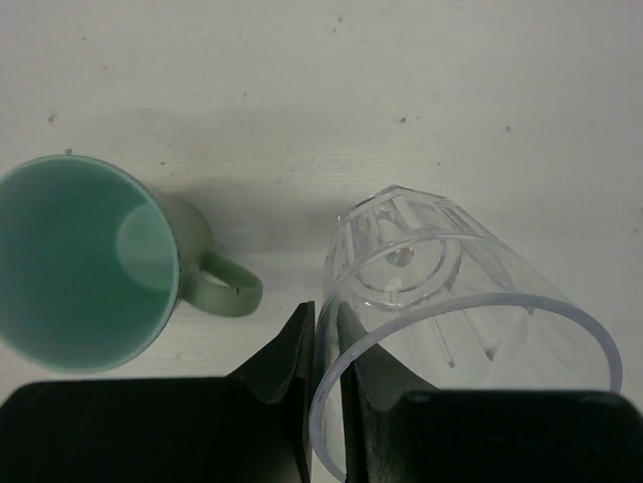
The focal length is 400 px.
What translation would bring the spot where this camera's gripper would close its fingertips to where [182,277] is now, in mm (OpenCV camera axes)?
(-73, -3, 50)

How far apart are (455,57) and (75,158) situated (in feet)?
0.835

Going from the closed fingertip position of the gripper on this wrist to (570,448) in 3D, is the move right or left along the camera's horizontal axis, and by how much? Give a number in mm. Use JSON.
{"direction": "right", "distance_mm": 20}

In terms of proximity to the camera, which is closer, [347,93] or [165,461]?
[165,461]

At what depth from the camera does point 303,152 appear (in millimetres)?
294

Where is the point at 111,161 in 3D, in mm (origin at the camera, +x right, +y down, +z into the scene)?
(-166, -66, 298)

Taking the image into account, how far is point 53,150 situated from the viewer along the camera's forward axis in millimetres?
297

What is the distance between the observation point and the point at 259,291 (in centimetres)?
22.3

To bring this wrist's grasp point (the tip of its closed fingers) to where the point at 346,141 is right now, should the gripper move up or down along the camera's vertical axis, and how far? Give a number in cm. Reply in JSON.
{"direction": "up", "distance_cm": 9.7}

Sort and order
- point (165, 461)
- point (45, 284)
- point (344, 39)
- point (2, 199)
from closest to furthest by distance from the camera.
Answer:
point (165, 461) < point (2, 199) < point (45, 284) < point (344, 39)

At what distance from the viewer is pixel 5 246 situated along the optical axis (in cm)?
20.6

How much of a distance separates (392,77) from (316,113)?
0.199 feet

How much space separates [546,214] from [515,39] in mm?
130

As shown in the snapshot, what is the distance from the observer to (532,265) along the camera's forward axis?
0.302 meters

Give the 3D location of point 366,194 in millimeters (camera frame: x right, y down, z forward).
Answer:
(27, -40, 297)

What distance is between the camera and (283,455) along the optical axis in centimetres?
6.4

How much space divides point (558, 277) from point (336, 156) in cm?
19.4

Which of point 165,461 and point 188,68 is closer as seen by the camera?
point 165,461

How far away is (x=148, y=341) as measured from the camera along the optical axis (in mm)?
195

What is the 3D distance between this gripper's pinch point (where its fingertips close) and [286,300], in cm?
16.2

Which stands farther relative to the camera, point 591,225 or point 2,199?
point 591,225

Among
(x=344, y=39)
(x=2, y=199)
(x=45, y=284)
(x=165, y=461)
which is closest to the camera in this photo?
(x=165, y=461)

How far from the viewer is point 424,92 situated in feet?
0.947

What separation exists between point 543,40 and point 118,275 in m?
0.350

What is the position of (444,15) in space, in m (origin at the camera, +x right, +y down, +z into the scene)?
(0.083, -0.168, 0.283)

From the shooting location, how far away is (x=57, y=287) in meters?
0.231

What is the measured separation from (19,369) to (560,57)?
48.4 centimetres
